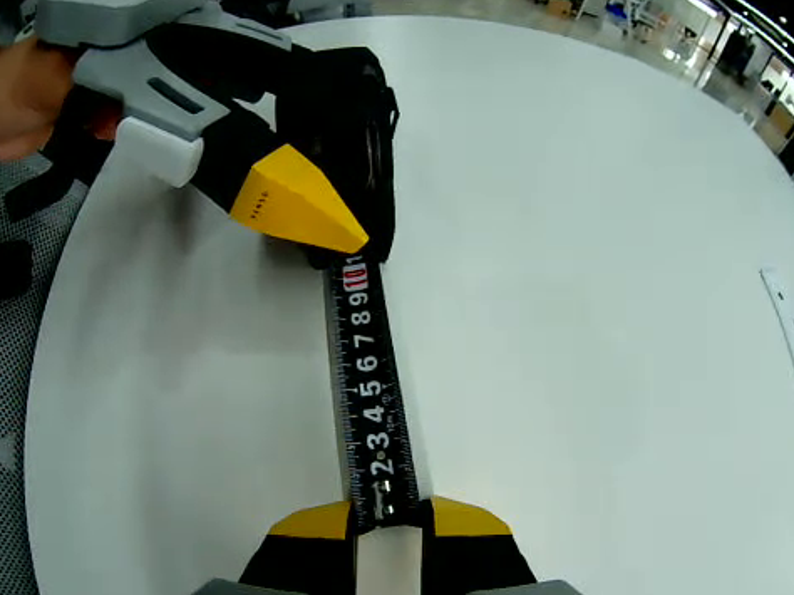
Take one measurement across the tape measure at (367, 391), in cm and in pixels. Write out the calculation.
Actual size ~ 2.2 cm
Opposite edges: (336, 397), (399, 387)
Size in pixels = sqrt((399 - 336)**2 + (397 - 387)**2) = 64 px
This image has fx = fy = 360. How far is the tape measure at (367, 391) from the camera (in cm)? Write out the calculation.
Depth = focal length * actual size / size in pixels = 360 * 2.2 / 64 = 12.4 cm
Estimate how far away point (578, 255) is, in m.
0.171
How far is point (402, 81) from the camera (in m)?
0.238
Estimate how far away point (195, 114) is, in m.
0.095
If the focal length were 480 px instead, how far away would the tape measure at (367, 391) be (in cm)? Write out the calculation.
Depth = focal length * actual size / size in pixels = 480 * 2.2 / 64 = 16.5 cm
